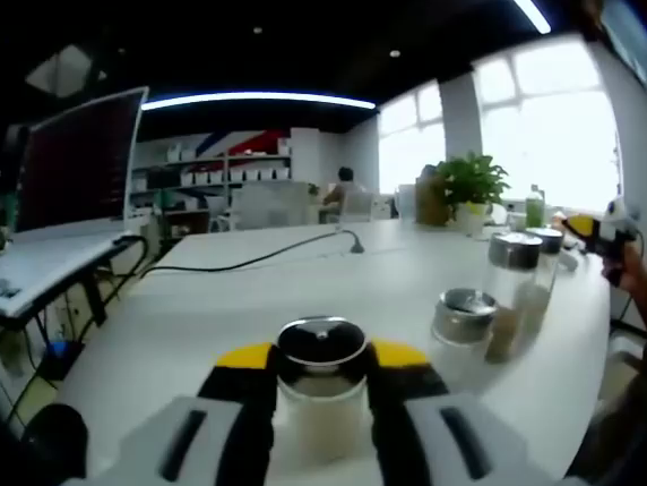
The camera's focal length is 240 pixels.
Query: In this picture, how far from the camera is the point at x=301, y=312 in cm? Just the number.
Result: 31.0
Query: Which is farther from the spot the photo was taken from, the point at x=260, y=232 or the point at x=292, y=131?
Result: point at x=292, y=131
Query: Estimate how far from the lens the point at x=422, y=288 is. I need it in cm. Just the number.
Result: 37.1
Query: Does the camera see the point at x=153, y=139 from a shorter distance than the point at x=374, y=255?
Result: no
